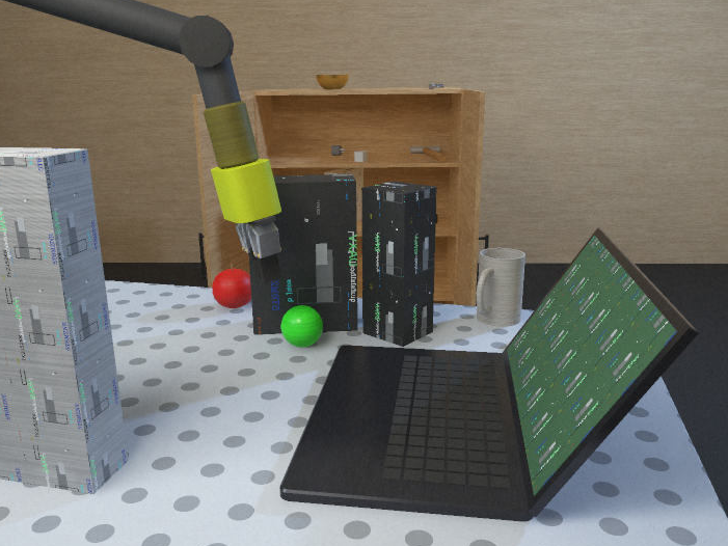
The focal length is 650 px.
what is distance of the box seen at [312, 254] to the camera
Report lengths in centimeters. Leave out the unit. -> 89.6
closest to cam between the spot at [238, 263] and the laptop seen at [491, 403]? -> laptop seen at [491, 403]
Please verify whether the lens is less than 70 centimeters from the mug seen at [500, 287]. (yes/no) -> No
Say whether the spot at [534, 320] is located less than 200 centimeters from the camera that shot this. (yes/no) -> Yes
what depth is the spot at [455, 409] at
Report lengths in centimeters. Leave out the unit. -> 69.0
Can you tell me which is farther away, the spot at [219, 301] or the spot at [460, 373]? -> spot at [219, 301]
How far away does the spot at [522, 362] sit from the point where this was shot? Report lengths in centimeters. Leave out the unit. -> 74.0
